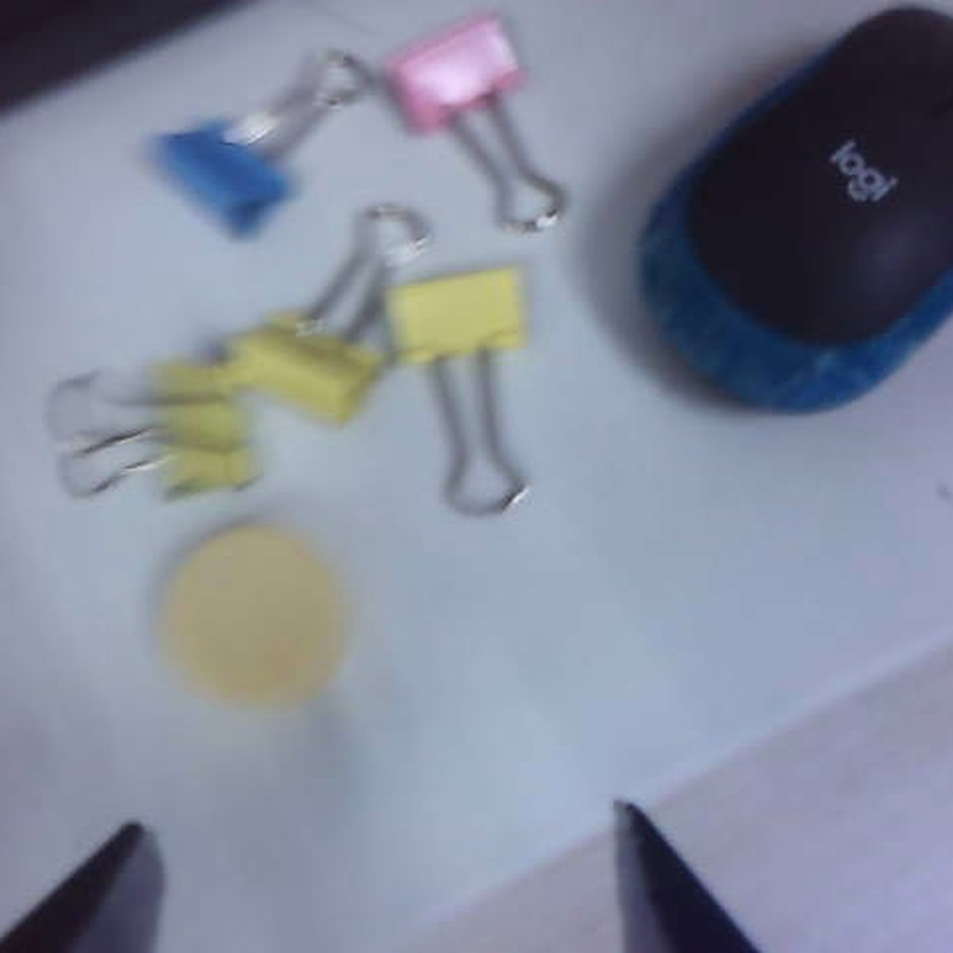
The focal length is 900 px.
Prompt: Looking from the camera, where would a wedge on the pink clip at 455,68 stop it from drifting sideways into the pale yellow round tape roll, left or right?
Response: left

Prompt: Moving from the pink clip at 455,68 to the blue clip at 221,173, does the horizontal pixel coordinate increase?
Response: no

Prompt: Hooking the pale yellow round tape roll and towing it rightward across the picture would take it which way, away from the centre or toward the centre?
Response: toward the centre

